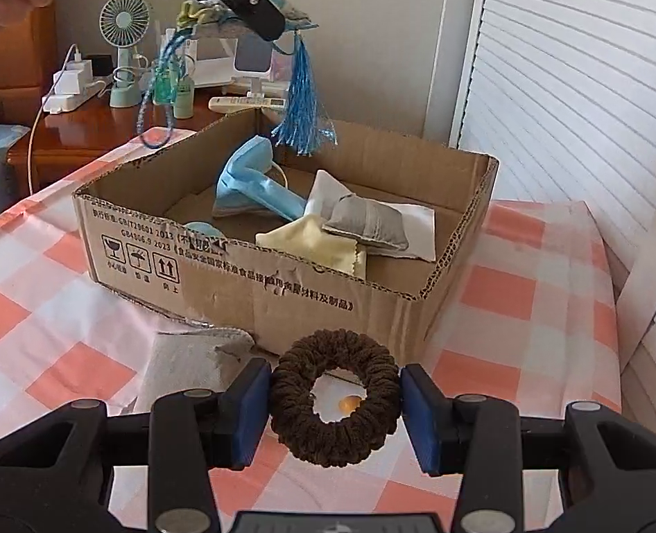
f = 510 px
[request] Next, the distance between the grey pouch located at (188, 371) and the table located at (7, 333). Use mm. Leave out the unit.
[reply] 160
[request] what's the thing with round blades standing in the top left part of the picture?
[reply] a small fan
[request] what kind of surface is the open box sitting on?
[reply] a table with a checkered cloth
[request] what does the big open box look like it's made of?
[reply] it looks like it's made of corrugated cardboard.
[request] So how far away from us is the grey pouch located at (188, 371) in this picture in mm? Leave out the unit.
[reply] 284
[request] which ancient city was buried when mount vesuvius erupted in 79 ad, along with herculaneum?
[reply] pompeii
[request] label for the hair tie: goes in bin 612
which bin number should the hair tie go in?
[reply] bin 612
